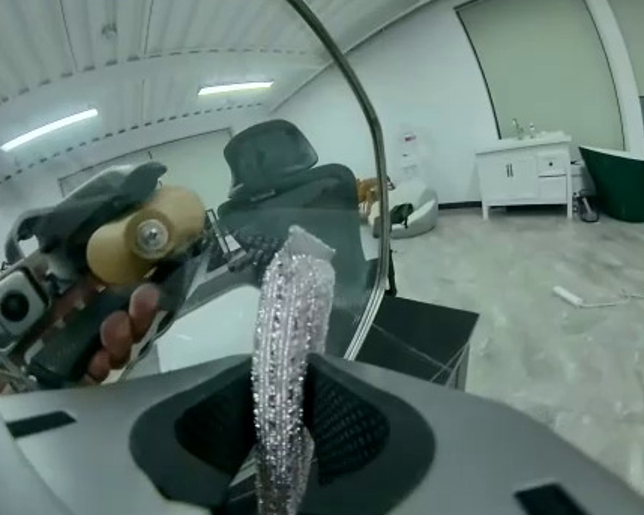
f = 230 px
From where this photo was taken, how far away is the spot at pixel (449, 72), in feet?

7.2 feet

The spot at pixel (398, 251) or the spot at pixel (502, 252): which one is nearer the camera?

the spot at pixel (502, 252)

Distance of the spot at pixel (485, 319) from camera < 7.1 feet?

yes

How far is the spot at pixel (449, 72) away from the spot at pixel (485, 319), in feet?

9.6 feet

